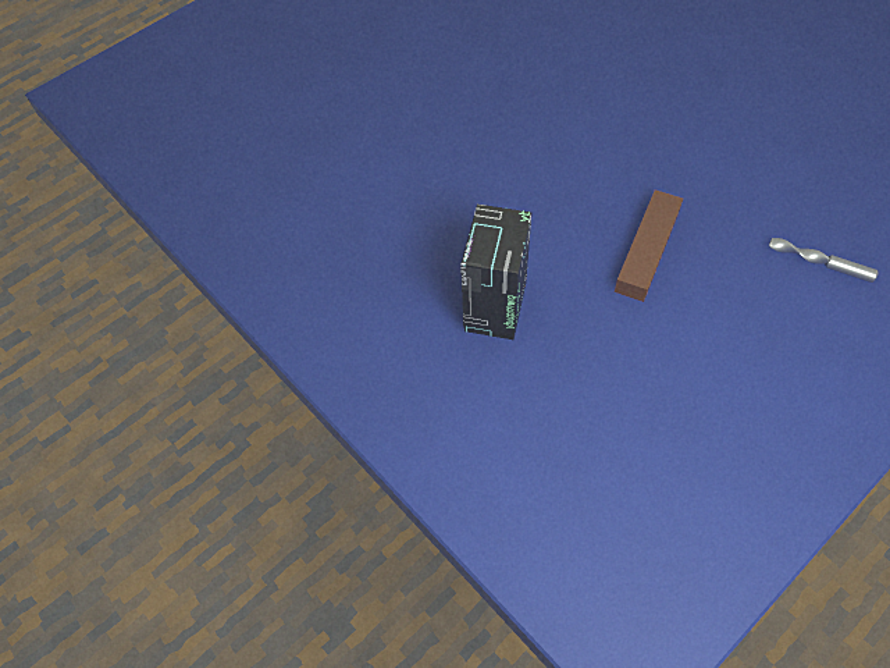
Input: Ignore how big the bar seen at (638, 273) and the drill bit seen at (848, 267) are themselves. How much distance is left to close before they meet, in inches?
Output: About 2.9 inches
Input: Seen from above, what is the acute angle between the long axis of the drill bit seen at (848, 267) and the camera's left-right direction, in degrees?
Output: About 26°
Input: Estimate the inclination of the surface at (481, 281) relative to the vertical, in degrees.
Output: About 0°
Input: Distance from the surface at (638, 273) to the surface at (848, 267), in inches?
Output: About 6.4 inches
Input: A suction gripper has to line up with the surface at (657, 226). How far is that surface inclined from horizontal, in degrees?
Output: About 0°
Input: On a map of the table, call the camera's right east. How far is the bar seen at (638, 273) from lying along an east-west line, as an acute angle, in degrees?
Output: About 65°
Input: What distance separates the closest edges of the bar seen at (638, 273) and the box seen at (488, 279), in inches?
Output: About 2.7 inches
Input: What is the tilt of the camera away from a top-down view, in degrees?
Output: About 31°
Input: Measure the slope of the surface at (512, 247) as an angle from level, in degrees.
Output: About 0°
